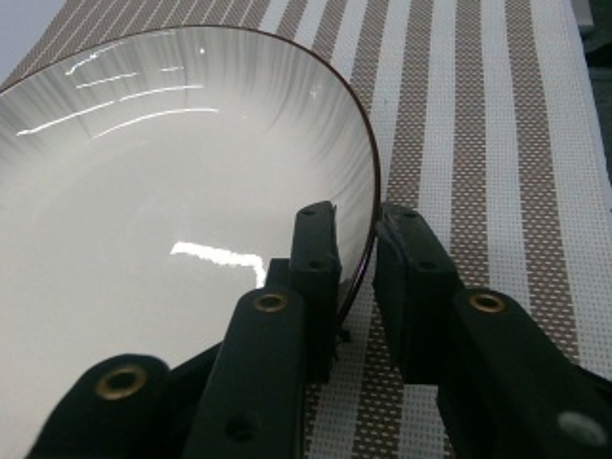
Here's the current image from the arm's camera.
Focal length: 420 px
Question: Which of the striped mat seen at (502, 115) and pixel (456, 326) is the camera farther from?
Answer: the striped mat seen at (502, 115)

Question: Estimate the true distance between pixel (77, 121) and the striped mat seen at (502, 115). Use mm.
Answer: 175 millimetres

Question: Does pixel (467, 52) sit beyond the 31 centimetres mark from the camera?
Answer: no

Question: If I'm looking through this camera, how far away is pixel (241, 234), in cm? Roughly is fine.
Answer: 15 centimetres

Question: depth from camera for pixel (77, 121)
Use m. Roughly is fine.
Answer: 0.18 metres

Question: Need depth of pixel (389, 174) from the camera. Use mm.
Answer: 150 millimetres

